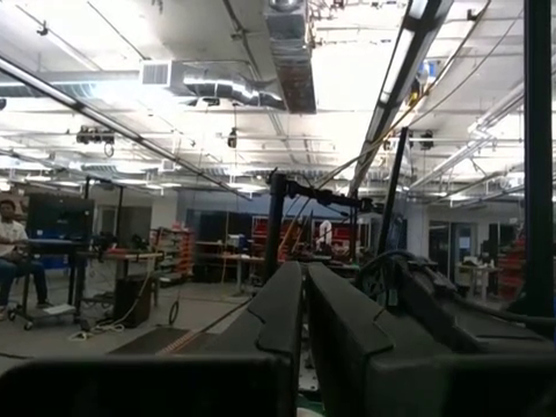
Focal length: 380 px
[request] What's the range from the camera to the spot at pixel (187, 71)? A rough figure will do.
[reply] About 155 in.
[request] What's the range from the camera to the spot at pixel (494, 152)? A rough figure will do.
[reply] About 207 in.
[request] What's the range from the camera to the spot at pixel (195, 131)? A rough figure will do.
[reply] About 223 in.
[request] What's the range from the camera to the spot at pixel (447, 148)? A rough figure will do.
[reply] About 211 in.
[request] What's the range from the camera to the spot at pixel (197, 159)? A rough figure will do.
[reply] About 235 in.
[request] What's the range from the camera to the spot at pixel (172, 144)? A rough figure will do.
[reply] About 231 in.
